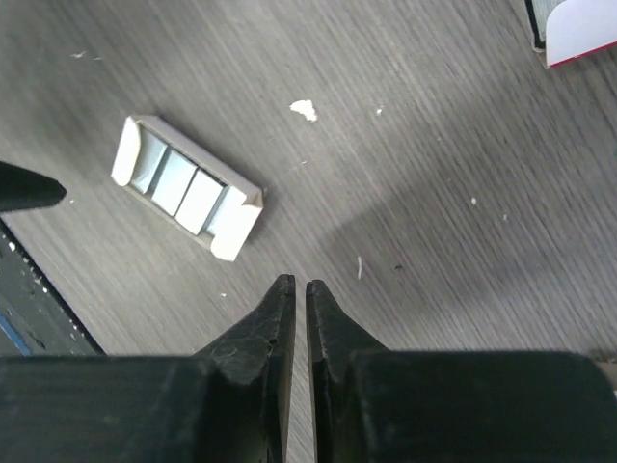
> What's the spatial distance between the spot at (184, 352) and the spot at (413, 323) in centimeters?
12.6 cm
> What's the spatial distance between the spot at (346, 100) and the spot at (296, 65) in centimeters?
2.2 cm
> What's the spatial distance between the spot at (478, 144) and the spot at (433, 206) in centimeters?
2.6 cm
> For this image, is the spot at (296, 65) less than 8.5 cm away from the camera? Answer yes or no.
no
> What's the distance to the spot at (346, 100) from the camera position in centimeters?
14.6 cm
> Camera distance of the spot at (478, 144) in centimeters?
13.6 cm
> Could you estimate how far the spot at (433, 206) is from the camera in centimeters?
14.9 cm
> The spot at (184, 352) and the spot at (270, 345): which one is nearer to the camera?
the spot at (270, 345)
